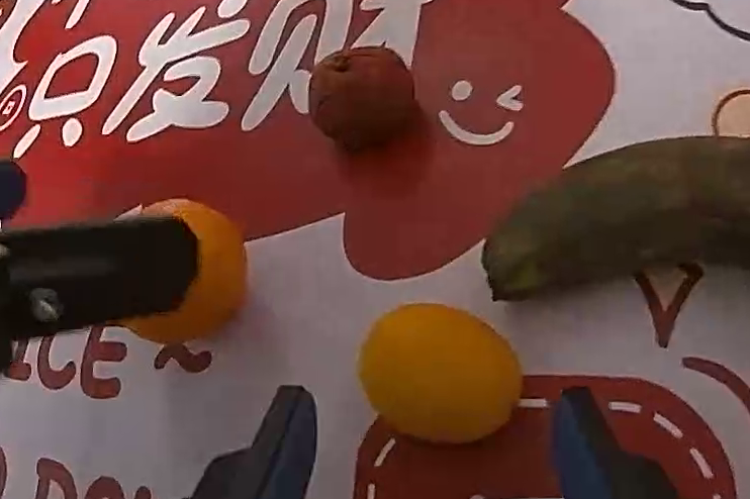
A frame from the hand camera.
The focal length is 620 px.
Against the lemon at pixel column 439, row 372, is the small orange at pixel column 214, row 299 positioned right or left in this shot?

left

Is the 6.4 centimetres opening of the gripper wide enough for the lemon? Reply YES or NO.

YES

